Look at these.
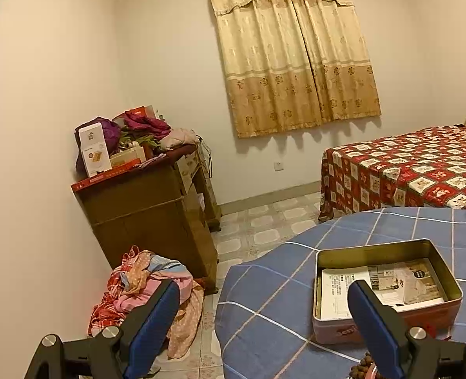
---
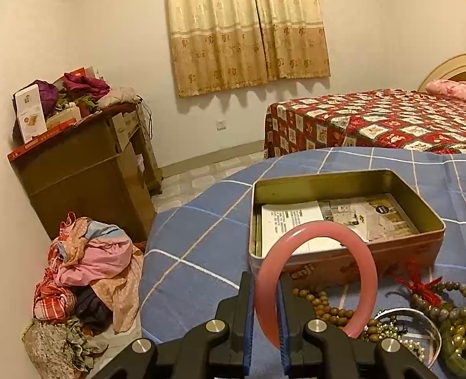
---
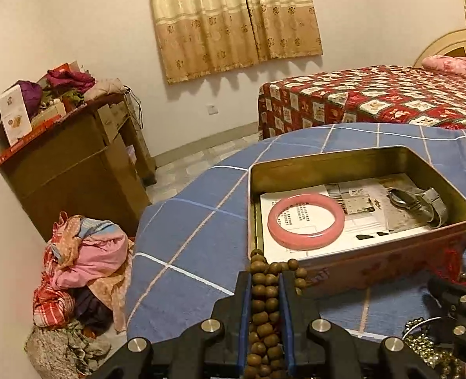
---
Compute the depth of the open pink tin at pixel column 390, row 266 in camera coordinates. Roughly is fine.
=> I'd estimate 14 centimetres.
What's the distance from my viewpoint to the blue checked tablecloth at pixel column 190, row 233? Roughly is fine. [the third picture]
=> Roughly 26 centimetres.
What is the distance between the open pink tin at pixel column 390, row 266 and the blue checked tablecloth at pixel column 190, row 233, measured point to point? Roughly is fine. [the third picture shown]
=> 20 centimetres
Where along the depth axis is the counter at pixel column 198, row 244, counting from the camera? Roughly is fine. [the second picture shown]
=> Looks like 29 centimetres.
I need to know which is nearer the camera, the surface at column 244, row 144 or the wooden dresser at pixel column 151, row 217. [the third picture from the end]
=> Should be the wooden dresser at pixel column 151, row 217.
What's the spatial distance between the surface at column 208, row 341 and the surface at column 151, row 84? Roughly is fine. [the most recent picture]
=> It's about 218 centimetres.
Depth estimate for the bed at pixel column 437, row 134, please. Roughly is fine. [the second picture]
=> 49 centimetres or so.
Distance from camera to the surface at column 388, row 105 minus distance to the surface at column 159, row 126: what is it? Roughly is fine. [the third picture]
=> About -153 centimetres.
